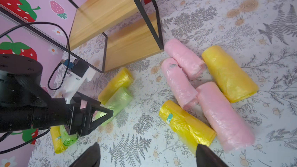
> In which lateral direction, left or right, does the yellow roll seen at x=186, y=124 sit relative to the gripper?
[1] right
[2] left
1
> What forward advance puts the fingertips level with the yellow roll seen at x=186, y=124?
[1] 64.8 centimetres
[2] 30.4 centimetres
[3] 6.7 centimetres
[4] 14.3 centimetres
4
